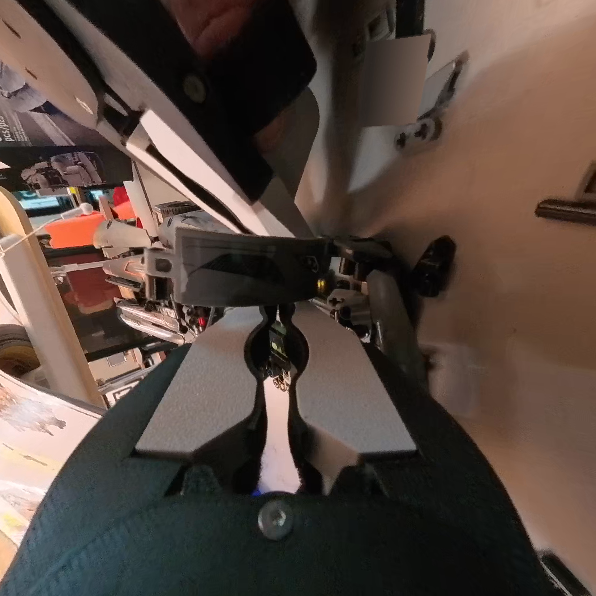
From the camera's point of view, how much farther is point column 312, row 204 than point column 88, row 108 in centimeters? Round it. 7
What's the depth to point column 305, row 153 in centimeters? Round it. 13
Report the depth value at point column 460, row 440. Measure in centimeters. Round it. 7
